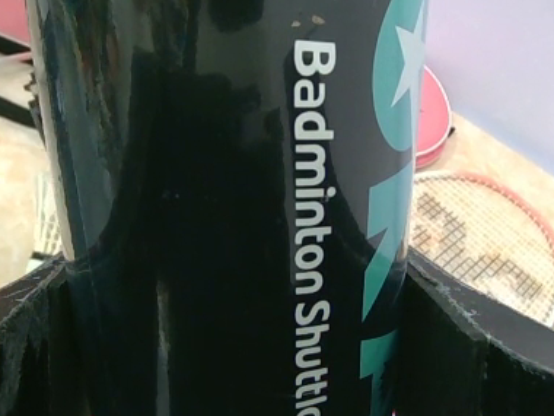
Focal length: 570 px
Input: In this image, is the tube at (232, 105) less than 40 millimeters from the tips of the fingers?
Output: No
